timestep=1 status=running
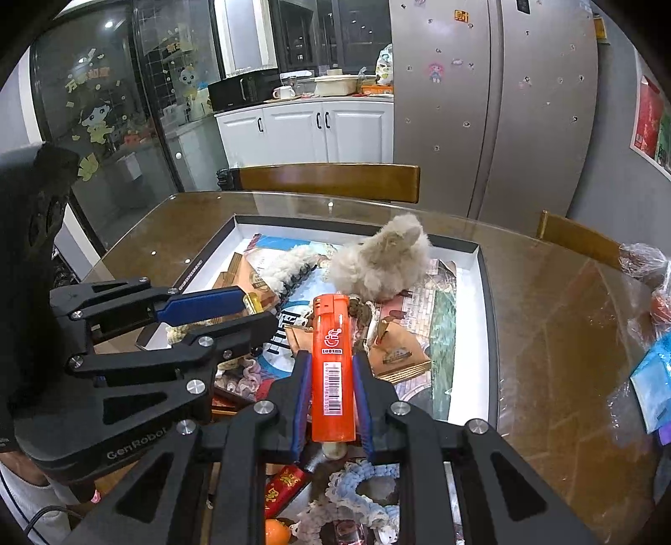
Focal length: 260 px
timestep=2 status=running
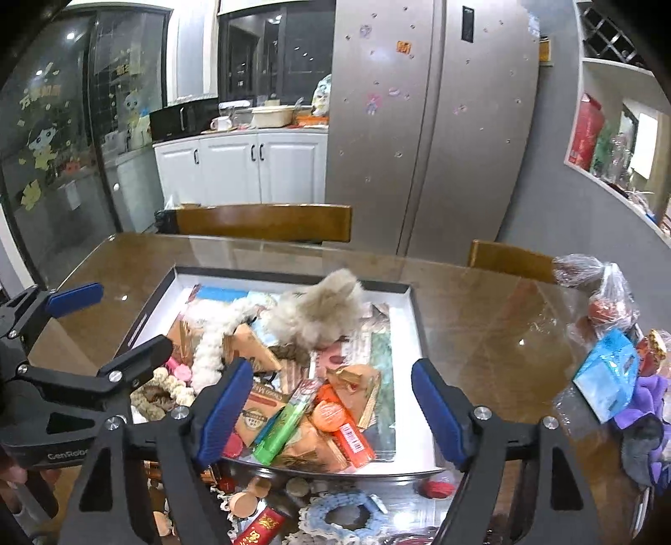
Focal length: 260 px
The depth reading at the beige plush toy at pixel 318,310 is 23.3 cm.
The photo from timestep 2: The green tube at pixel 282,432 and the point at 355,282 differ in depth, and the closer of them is the green tube at pixel 282,432.
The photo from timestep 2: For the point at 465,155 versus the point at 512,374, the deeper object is the point at 465,155.
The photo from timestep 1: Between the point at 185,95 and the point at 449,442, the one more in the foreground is the point at 449,442.
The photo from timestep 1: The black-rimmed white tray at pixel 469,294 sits 23.8 cm from the camera.
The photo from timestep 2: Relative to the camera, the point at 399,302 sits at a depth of 30.3 cm.
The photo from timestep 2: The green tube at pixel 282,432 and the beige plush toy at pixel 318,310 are 11.1 cm apart.
